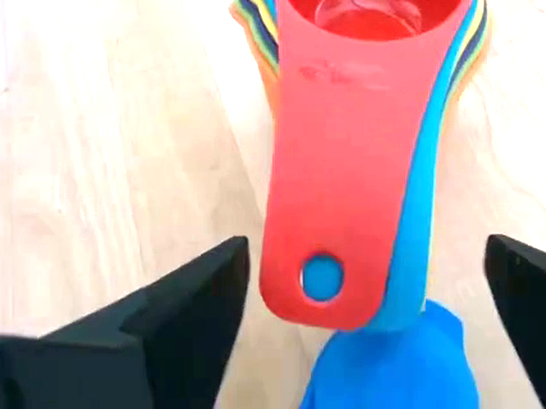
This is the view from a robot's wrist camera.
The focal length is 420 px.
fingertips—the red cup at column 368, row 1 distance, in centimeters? 9.1cm
